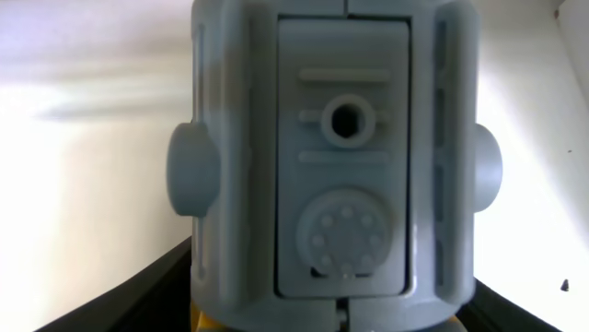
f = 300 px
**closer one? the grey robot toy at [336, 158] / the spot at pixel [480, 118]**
The grey robot toy at [336, 158].

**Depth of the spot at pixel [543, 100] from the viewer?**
I'd say 13.1 centimeters.

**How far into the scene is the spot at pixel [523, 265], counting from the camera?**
The spot at pixel [523, 265] sits about 11.1 centimeters away.

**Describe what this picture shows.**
A gray plastic toy with round knobs on its sides and a panel with a round hole fills the middle of the view, with dark gripper fingers at the bottom and a pale surface behind.

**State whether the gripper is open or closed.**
Open, with its fingers apart

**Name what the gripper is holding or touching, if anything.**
Apparently a gray plastic toy

